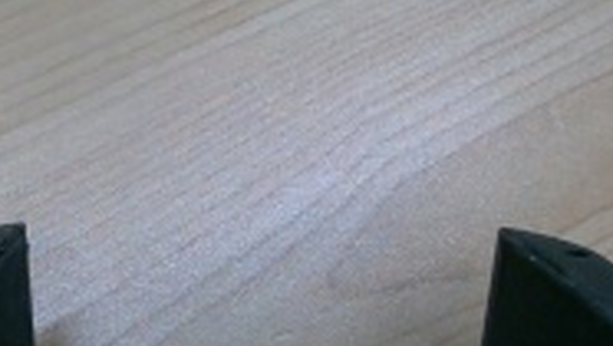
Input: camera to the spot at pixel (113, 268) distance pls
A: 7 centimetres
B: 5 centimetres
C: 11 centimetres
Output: C
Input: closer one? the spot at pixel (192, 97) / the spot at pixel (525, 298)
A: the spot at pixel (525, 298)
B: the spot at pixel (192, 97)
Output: A
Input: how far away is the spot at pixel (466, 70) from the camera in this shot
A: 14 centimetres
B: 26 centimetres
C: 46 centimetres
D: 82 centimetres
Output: A
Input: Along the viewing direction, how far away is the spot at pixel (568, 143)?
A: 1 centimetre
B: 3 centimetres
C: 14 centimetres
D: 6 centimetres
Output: C
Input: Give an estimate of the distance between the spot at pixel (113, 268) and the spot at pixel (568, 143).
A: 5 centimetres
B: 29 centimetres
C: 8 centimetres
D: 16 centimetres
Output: C
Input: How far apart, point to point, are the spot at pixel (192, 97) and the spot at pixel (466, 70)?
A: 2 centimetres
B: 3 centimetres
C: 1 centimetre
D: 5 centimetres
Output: D
